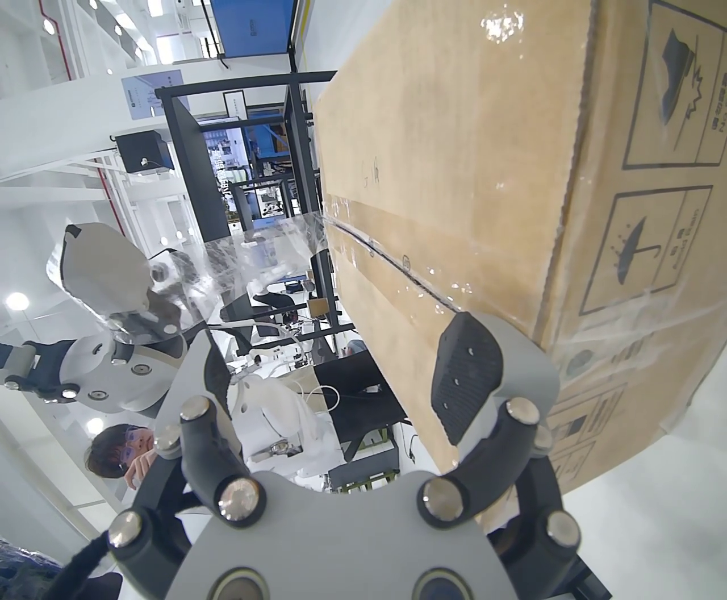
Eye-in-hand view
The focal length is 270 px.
The z-distance from the camera to the box at 454,142 is 89 millimetres.
The distance from the camera to the spot at 455,210 is 99 millimetres.
In this image, the depth of the spot at 509,62 is roughly 64 millimetres.
The scene depth at the spot at 89,128 is 2755 millimetres.
Along the optical axis, the spot at 406,452 lies beyond the spot at 636,332 by 2148 millimetres.
The estimated depth of the spot at 504,367 from the camera is 74 millimetres.
From the viewpoint of this photo, the spot at 113,182 is 3563 millimetres away.
